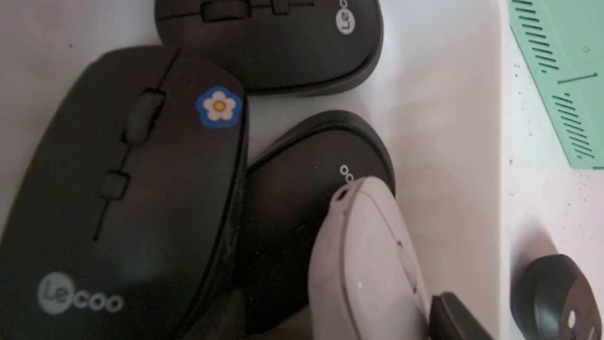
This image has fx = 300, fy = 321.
The straight-line distance between the gripper tips and the flower sticker near column 220, row 108 is 7.0 cm.
The left/right displacement of the white mouse near column 369, row 291 relative to the tool tip is 0.7 cm to the right.
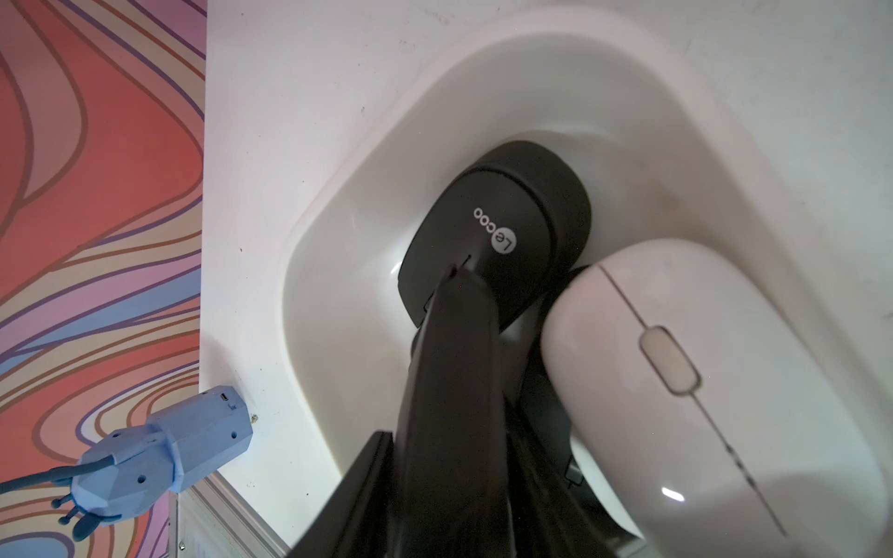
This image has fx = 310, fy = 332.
The straight-line distance between the gripper tips and the black mouse near column 498, row 226 is 7.3 cm.
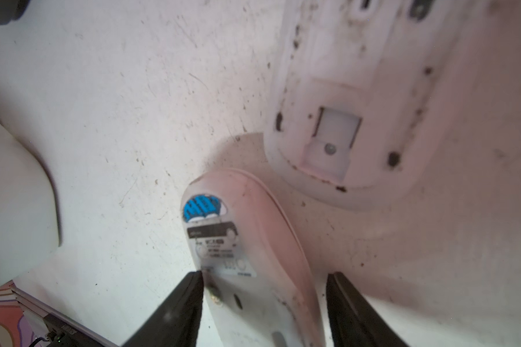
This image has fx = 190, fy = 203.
The straight-line distance between the gripper tips and the blue sticker near column 203, row 207 is 4.8 cm.
